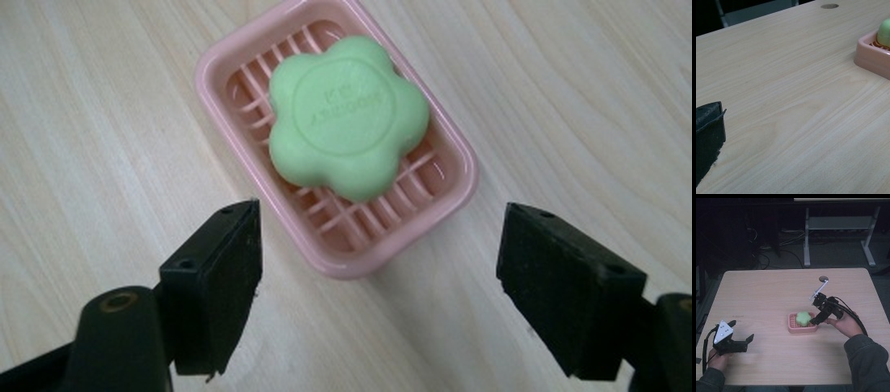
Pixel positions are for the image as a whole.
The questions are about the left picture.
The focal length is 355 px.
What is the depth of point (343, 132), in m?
0.13
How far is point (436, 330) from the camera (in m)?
0.17
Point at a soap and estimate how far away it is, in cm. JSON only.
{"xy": [347, 114], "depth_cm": 12.8}
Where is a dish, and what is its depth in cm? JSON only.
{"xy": [451, 191], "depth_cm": 14.5}
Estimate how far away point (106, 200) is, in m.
0.18
